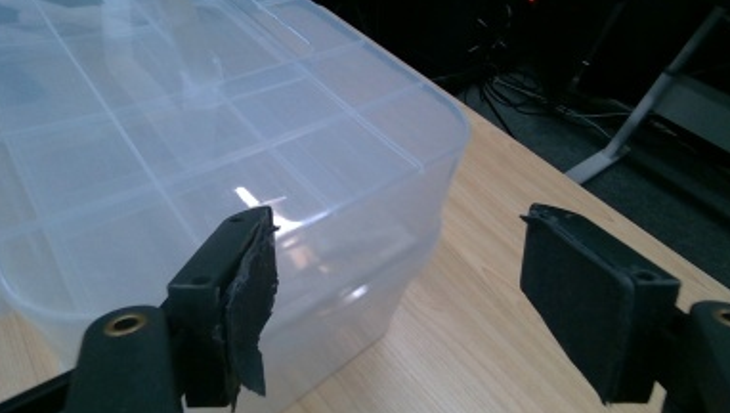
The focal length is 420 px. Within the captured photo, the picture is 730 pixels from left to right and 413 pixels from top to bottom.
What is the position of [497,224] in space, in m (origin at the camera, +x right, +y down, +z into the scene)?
(0.126, 0.017, 0.395)

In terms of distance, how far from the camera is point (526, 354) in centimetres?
31.1

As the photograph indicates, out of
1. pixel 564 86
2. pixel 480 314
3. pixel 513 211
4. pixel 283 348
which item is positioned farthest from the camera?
pixel 564 86

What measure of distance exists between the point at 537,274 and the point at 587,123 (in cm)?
188.6

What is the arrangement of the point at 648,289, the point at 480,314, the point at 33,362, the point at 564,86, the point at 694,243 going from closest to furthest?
the point at 648,289 → the point at 33,362 → the point at 480,314 → the point at 694,243 → the point at 564,86

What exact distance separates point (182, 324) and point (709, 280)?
48.3cm

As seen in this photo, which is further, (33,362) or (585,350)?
(33,362)

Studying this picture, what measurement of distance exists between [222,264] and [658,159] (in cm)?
198.9

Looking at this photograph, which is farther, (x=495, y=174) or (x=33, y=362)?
(x=495, y=174)

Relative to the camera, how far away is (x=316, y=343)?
23.1 centimetres

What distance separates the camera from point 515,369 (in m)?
0.301

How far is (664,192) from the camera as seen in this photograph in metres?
1.520

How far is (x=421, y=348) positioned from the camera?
0.301 metres

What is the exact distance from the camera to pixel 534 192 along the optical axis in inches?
17.16

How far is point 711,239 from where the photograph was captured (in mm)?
1388

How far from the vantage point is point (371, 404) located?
27.0 cm

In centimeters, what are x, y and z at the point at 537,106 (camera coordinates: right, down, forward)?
(74.6, -43.3, 178.5)

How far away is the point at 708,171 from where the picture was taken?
164.3 cm

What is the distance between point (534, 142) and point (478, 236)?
4.518 feet

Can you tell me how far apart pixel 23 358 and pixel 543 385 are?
0.346 metres

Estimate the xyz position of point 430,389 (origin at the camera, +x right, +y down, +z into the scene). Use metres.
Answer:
(0.045, 0.124, 0.282)

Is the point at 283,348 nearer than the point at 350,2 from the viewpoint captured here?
Yes

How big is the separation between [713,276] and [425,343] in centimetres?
142.9
